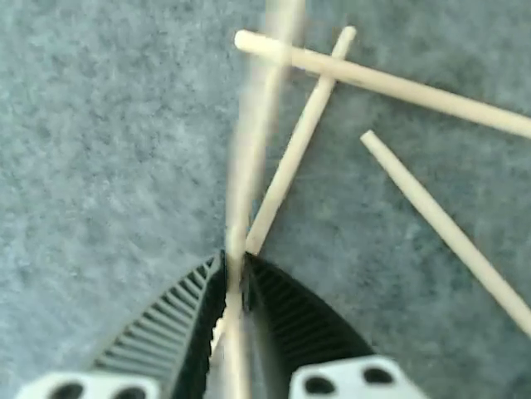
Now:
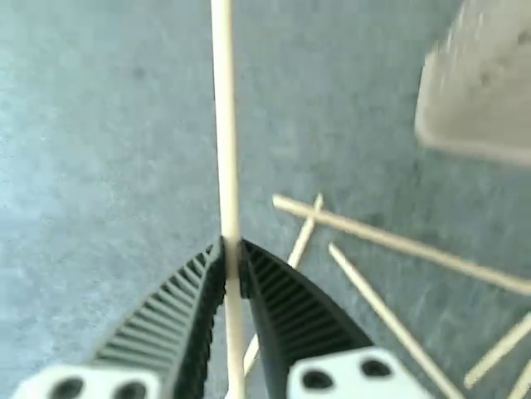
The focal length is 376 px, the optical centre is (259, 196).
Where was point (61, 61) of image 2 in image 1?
out of view
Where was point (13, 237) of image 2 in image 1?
out of view
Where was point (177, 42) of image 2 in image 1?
out of view
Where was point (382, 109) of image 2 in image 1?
out of view
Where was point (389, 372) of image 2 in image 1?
on the gripper
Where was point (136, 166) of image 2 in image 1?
out of view
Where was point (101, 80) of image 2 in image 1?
out of view
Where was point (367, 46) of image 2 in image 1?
out of view
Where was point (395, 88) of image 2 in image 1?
out of view
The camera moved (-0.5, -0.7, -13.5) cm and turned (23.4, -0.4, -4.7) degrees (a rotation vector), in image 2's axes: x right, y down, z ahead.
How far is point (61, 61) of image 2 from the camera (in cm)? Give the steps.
Match in image 1: out of view, so can't triangulate
Depth ≈ 26.7 cm
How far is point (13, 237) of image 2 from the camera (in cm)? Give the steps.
Match in image 1: out of view, so can't triangulate
Depth ≈ 25.4 cm
